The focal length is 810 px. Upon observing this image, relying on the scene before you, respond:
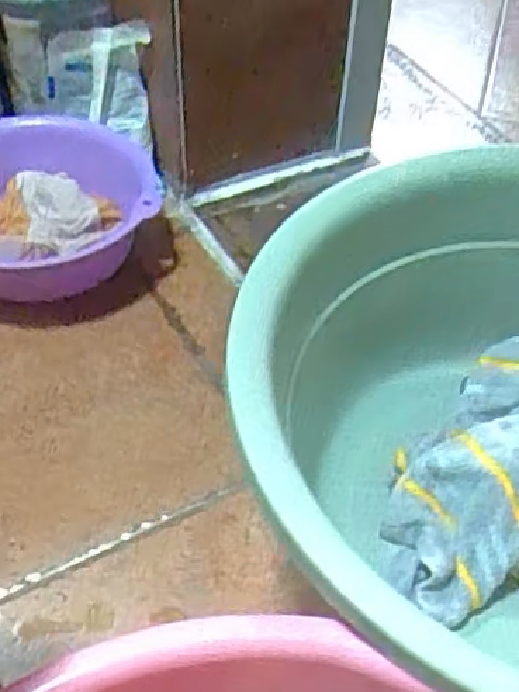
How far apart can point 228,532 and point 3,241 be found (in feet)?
1.296

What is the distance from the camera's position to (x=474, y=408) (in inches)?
25.11

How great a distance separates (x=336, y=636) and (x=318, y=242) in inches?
12.41

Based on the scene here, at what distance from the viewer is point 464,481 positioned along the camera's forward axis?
0.602 metres

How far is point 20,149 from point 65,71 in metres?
0.098

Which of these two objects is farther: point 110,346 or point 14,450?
point 110,346

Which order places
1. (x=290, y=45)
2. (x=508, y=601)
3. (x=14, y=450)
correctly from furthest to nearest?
(x=290, y=45) → (x=14, y=450) → (x=508, y=601)

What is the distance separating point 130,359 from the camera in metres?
0.787

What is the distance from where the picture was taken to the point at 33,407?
0.747m

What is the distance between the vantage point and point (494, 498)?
586mm

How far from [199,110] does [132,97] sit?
120mm

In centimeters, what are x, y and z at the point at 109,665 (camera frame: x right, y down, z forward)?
(-7.7, 16.3, 40.4)

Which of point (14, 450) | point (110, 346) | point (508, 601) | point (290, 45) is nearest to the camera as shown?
point (508, 601)

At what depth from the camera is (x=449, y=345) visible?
77.3cm

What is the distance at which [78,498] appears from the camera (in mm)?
683

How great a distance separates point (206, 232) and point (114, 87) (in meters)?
0.195

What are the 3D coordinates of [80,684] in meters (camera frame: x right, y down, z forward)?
(-0.090, 0.170, 0.399)

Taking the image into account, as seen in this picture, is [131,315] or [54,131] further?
[54,131]

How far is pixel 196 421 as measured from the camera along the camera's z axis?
73.4 centimetres

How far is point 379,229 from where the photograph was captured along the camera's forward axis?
26.25 inches

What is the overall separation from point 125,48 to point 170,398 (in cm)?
39.4

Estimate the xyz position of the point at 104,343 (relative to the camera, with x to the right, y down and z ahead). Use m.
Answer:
(-0.150, -0.001, 0.800)
